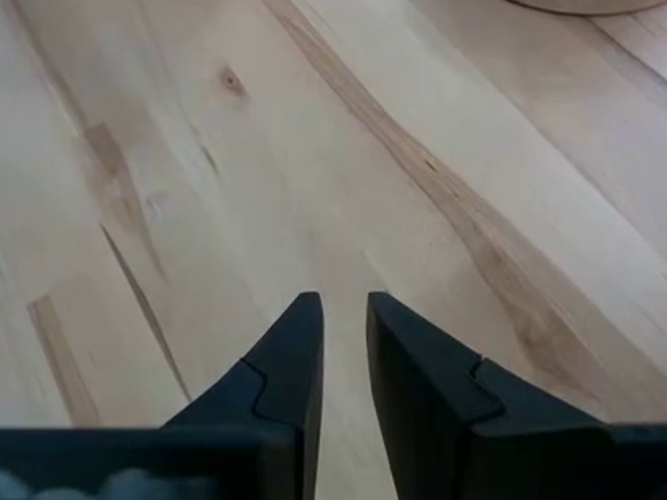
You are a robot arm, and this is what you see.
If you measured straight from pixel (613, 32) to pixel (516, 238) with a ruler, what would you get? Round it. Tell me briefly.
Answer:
Best guess: 11 cm.
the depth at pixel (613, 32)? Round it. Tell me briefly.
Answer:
Somewhere near 23 cm.
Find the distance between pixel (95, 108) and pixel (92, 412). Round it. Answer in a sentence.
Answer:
My estimate is 14 cm.
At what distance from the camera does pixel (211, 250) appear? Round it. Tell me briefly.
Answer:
21 cm from the camera.
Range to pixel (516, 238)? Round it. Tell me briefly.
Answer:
20 cm from the camera.
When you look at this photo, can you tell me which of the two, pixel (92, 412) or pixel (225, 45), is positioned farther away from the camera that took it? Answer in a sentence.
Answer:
Pixel (225, 45) is the more distant one.
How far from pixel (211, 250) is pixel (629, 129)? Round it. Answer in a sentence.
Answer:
The distance is about 18 cm.
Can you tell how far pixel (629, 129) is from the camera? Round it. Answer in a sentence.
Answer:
The camera is 21 cm from pixel (629, 129).
